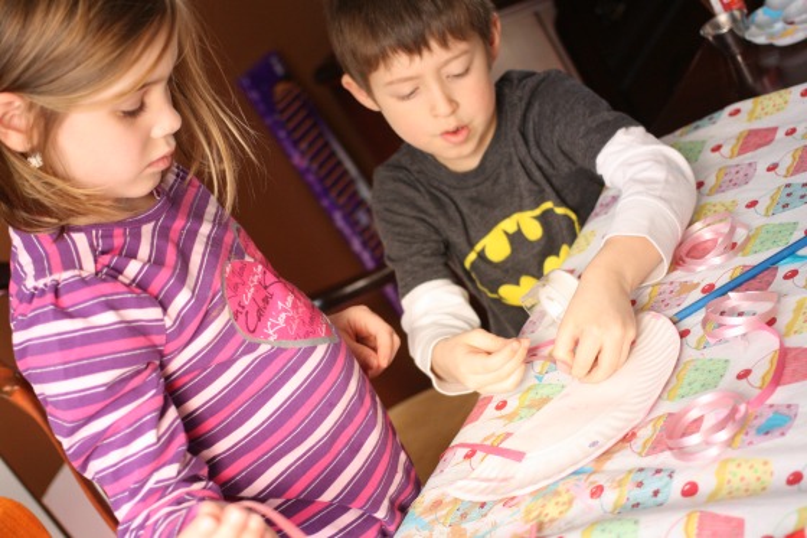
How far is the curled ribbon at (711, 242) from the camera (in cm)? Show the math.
Endpoints: (673, 257), (749, 230)
Real size ≈ 9.8 cm
Apparent size = sqrt((749 - 673)^2 + (257 - 230)^2) = 81 px
Focal length ≈ 950 px
Distance = focal length * real size / apparent size = 950 * 9.8 / 81 = 114.9 cm
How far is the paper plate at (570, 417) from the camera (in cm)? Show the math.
Endpoints: (433, 486), (681, 340)
Real size ≈ 30.1 cm
Apparent size = sqrt((681 - 433)^2 + (486 - 340)^2) = 288 px
Distance = focal length * real size / apparent size = 950 * 30.1 / 288 = 99.3 cm
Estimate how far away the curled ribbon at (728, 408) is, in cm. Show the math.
Endpoints: (763, 292), (703, 462)
Real size ≈ 16.6 cm
Apparent size = sqrt((763 - 703)^2 + (462 - 292)^2) = 180 px
Distance = focal length * real size / apparent size = 950 * 16.6 / 180 = 87.6 cm
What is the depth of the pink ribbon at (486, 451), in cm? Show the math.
Endpoints: (453, 444), (524, 457)
Real size ≈ 7.8 cm
Apparent size = sqrt((524 - 453)^2 + (457 - 444)^2) = 72 px
Distance = focal length * real size / apparent size = 950 * 7.8 / 72 = 102.9 cm
